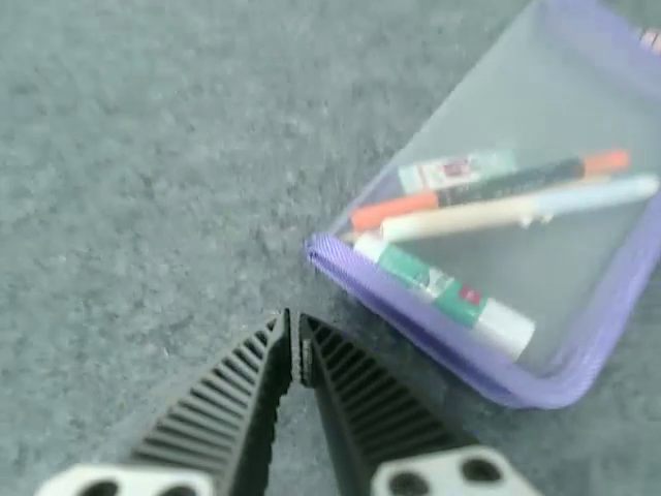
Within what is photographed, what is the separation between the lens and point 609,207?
235mm

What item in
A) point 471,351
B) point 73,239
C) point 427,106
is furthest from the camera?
point 427,106

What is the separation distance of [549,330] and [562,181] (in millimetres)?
80

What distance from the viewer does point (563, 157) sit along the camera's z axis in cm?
25.0

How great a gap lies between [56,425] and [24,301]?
0.199 ft

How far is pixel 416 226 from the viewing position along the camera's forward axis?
0.210 meters

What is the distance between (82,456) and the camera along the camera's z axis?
7.25 inches

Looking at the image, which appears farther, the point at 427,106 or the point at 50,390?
the point at 427,106

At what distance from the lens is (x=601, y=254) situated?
22.4 cm

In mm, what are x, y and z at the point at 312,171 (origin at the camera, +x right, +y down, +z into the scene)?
(-8, -41, 247)

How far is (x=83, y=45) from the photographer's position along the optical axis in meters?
0.290

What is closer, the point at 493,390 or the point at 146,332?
the point at 493,390

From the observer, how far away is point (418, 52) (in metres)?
0.286

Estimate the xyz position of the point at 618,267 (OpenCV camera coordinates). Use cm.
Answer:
(13.7, 0.9, 22.1)

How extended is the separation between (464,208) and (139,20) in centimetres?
24.0

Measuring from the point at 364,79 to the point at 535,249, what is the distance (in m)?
0.137

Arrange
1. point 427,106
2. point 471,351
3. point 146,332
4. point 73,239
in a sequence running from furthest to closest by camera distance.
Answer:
point 427,106, point 73,239, point 146,332, point 471,351

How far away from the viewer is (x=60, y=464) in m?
0.183

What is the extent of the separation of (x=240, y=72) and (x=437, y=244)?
0.513 feet

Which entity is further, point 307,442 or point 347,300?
point 347,300

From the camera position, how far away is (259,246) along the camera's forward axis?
0.226 metres

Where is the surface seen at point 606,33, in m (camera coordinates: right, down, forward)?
(0.175, -0.134, 0.293)

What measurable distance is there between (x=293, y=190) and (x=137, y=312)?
95 millimetres
